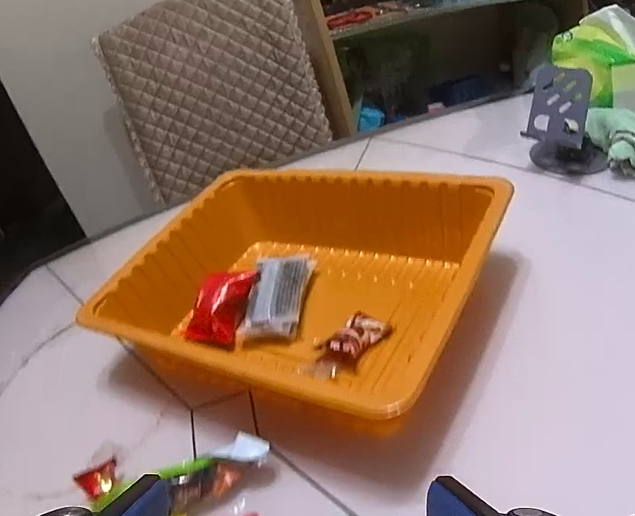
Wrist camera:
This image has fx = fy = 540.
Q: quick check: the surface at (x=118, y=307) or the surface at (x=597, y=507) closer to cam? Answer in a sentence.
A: Pretty sure it's the surface at (x=597, y=507).
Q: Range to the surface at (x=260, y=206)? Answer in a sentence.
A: That's 50.8 cm.
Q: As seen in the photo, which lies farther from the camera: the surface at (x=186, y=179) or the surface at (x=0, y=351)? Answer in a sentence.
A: That would be the surface at (x=186, y=179).
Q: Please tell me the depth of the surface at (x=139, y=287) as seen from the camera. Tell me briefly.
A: Roughly 42.8 cm.
